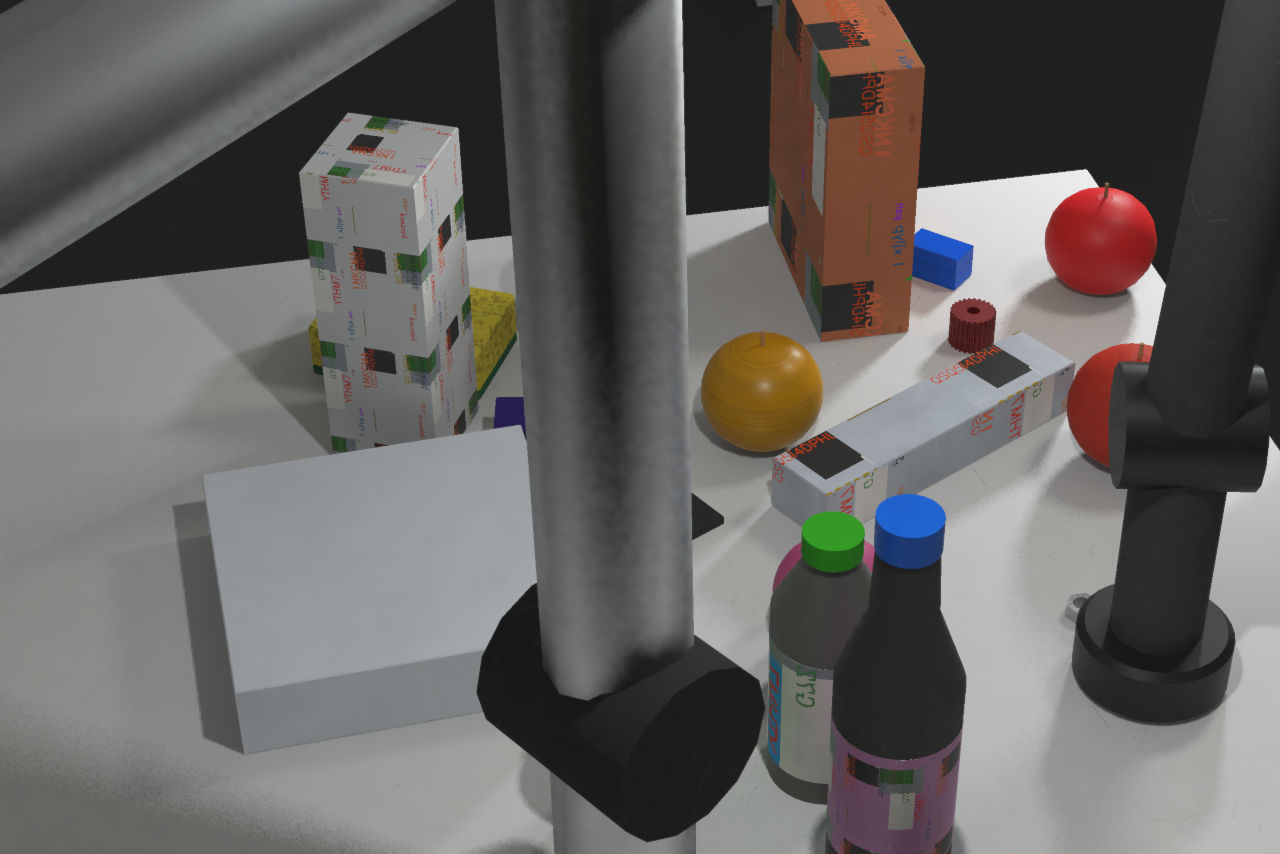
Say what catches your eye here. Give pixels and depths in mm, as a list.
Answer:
- bottle [898, 699]: 1020 mm

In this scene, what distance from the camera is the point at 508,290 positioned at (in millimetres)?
1559

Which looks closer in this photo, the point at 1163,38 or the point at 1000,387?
the point at 1000,387

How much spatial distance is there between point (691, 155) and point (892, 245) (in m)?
2.093

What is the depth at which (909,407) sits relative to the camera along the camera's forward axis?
138.4cm

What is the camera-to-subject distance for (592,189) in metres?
0.782

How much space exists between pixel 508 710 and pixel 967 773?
326 millimetres

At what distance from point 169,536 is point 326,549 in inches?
5.16

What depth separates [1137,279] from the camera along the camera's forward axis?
152.2cm

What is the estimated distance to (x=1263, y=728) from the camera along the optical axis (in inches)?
47.72

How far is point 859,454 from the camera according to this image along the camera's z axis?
1348 millimetres

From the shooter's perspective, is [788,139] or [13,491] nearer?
[13,491]

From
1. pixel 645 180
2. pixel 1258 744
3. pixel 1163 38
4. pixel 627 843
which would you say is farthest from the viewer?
pixel 1163 38

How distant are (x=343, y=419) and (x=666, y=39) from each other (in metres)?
0.667

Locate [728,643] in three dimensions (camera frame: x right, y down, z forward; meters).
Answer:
(0.049, 0.119, 1.272)

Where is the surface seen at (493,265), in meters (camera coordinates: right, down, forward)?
(-0.100, -0.110, 1.584)

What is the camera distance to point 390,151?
1.308 meters

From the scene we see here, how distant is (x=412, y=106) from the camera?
3677 mm
